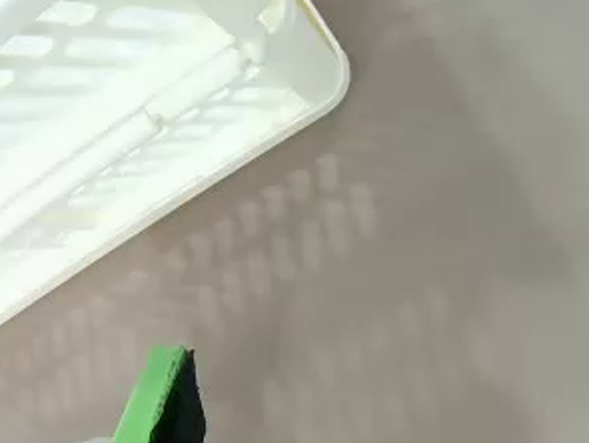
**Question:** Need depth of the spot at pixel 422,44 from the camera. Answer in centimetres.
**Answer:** About 25.1 centimetres.

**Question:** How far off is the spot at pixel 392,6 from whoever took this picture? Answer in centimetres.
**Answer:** It's about 25.5 centimetres away.

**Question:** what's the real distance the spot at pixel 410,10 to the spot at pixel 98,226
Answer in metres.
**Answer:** Best guess: 0.135 metres.

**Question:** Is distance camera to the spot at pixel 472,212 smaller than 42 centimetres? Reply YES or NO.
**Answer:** YES

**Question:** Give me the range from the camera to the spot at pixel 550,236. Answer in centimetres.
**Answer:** 23.8 centimetres.

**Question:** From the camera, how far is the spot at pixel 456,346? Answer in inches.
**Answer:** Depth: 9.6 inches.

